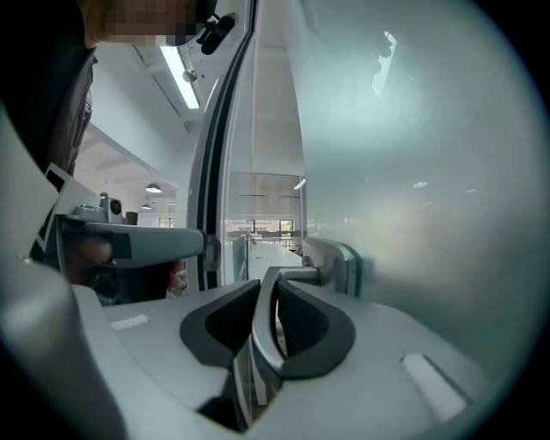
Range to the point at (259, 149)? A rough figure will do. approx. 3.2 m
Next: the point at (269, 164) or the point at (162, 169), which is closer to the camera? the point at (162, 169)
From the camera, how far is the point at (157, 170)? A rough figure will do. approx. 2.2 m
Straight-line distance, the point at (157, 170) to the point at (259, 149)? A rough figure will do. approx. 2.5 m
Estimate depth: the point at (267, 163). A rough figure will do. approx. 3.3 m
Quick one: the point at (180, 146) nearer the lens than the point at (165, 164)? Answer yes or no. no
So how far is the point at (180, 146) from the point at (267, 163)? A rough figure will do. approx. 2.4 m
